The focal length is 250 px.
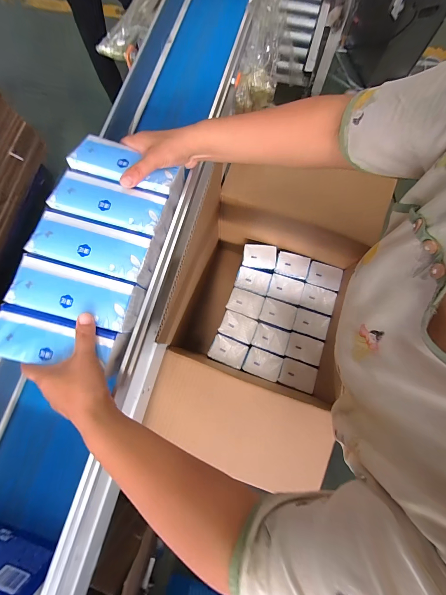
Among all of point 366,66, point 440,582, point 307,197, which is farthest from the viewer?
point 366,66

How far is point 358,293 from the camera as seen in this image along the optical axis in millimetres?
268

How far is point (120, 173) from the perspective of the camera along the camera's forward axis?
330 mm

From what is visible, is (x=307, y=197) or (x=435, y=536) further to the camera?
(x=307, y=197)

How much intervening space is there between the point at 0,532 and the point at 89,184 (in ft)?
1.491

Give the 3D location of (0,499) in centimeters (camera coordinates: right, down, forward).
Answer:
(-31.0, 28.1, 35.4)

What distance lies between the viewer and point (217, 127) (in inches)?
12.56

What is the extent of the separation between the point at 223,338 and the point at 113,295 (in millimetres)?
372

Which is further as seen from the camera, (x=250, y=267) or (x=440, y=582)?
(x=250, y=267)

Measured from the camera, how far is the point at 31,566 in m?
0.292

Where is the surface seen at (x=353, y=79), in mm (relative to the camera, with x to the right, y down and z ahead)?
(794, -1332, 1547)

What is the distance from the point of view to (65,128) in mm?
1728

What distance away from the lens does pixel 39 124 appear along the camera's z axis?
1.656 metres

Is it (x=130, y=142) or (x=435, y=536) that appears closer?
(x=435, y=536)

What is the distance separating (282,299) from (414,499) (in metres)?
0.527

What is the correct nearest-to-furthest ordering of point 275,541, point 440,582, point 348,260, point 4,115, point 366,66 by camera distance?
1. point 440,582
2. point 275,541
3. point 348,260
4. point 4,115
5. point 366,66

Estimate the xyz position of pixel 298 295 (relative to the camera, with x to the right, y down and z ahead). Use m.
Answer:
(0.197, -0.006, 0.660)

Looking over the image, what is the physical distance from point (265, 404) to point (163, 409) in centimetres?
18.1

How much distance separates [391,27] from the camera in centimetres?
129.3

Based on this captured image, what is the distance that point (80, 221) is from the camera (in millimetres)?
315

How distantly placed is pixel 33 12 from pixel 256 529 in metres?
2.759

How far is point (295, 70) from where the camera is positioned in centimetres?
94.7

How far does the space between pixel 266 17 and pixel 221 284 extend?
593 millimetres
